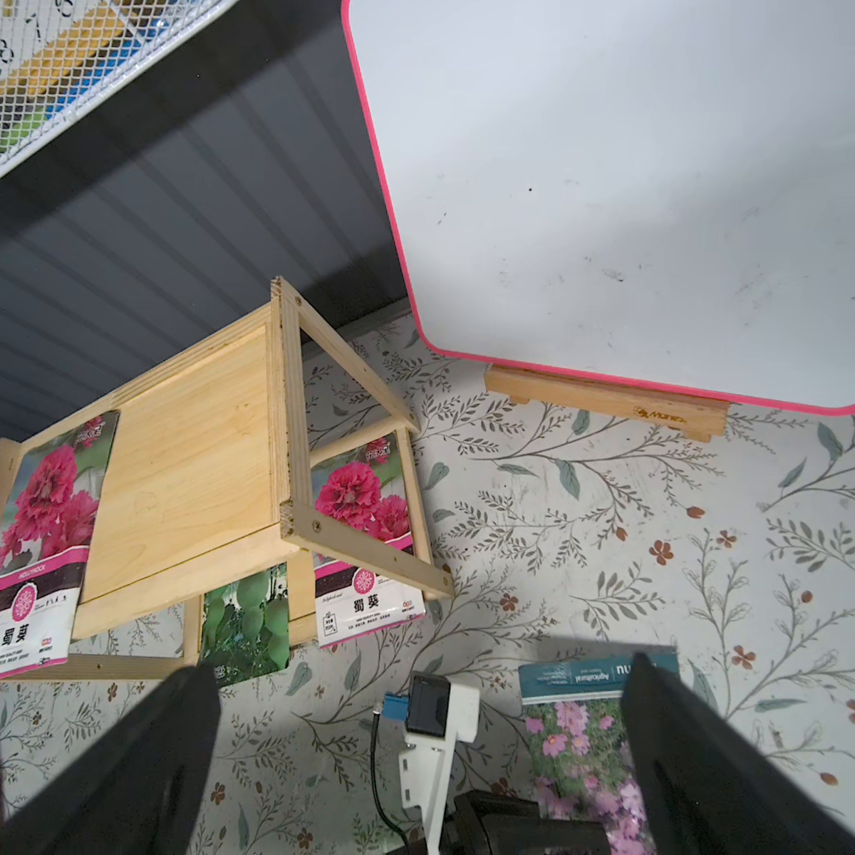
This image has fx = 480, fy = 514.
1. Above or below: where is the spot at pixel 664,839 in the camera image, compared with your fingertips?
Below
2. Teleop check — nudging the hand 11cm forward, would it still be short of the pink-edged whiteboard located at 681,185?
Yes
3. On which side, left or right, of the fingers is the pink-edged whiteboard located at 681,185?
Right
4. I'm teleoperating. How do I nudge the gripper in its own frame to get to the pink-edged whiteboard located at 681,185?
Right by 15.5cm, up by 7.6cm, forward by 26.2cm
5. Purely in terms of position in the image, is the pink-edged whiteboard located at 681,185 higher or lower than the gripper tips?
Higher
